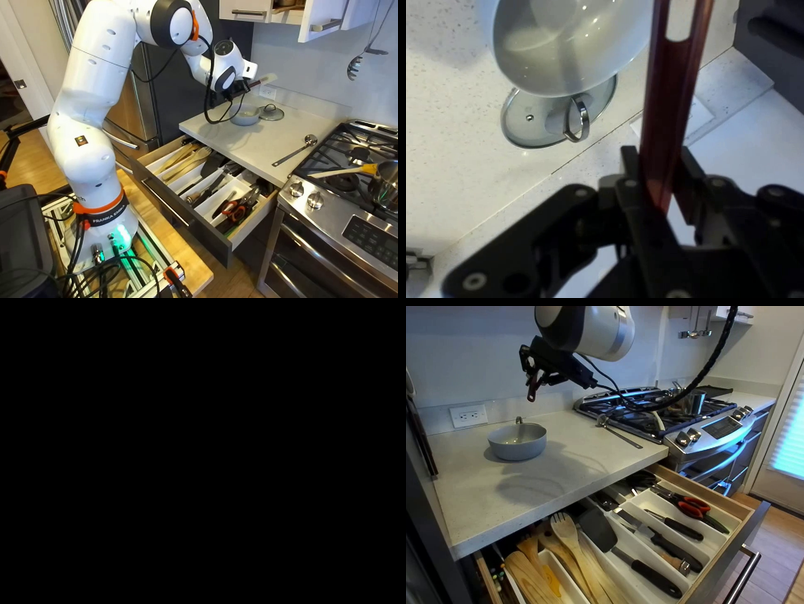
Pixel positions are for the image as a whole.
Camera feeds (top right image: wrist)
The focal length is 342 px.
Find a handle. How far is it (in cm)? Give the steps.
Location: (674, 70)
Edge pixels: (646, 85), (693, 94)
Size in pixels = √((693 - 646)² + (94 - 85)²) = 48 px
Actual size ≈ 1.8 cm
Distance from the camera = focal length × actual size / size in pixels = 342 × 1.8 / 48 = 12.8 cm
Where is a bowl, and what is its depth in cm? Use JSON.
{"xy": [569, 46], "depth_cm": 37.3}
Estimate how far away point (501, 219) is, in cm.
61.9
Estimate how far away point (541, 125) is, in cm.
45.3
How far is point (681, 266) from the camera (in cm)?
7.7
